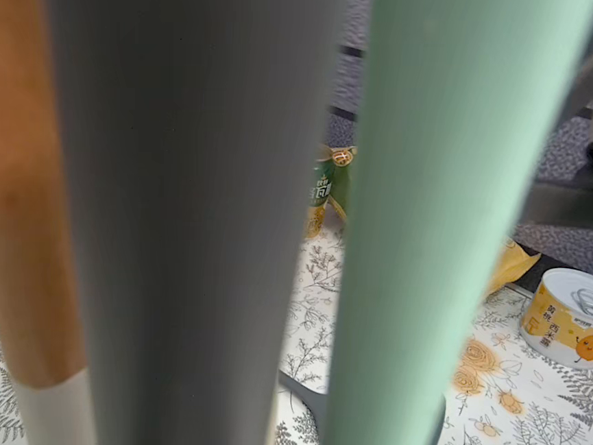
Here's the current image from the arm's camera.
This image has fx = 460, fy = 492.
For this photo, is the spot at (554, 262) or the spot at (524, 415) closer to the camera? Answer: spot at (524, 415)
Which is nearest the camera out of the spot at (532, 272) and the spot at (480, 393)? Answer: spot at (480, 393)
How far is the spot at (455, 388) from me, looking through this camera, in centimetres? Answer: 50.4
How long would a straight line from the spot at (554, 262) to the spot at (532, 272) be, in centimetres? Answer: 3.1
